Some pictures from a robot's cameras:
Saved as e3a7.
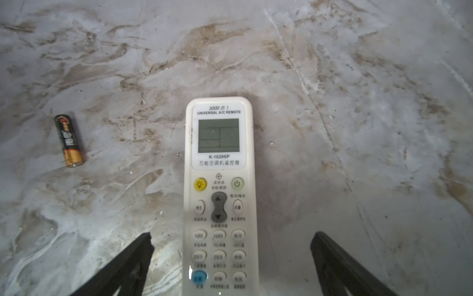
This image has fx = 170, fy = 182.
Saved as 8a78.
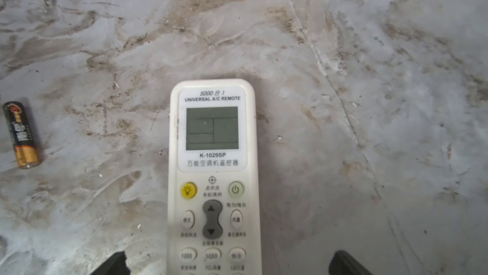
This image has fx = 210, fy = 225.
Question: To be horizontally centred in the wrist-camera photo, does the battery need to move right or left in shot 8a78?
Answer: right

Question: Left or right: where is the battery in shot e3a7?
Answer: left

